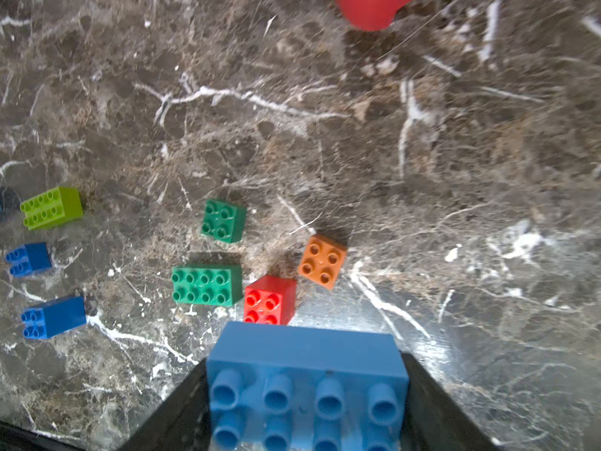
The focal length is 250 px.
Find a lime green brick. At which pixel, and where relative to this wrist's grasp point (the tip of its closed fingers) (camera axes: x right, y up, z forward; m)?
(52, 207), offset (-0.277, 0.069, 0.190)

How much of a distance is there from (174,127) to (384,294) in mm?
252

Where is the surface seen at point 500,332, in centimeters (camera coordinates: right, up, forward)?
(15.2, -7.6, 18.8)

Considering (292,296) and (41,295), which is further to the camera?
(41,295)

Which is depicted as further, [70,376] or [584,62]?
[70,376]

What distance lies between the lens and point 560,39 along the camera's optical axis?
0.546ft

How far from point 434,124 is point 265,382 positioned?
19.9cm

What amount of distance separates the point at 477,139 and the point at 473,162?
0.051 ft

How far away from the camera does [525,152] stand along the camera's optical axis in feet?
0.577

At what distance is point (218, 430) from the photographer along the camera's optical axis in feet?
0.257

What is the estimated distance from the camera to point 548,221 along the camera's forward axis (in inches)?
6.88

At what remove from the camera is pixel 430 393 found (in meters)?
0.073

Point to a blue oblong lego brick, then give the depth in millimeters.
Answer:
[305,363], 80 millimeters

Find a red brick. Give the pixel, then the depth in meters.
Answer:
(269, 299), 0.197 meters

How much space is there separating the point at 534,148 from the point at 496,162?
24 millimetres

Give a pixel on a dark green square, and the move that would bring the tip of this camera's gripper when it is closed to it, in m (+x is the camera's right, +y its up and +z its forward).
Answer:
(224, 220), offset (-0.071, 0.054, 0.133)

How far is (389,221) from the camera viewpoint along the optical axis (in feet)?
0.676

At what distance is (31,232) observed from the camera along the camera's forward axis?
0.333 m

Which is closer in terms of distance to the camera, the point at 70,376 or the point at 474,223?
the point at 474,223

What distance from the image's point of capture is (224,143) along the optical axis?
0.804 feet

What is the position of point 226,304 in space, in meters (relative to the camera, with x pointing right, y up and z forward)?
(-0.068, -0.068, 0.234)
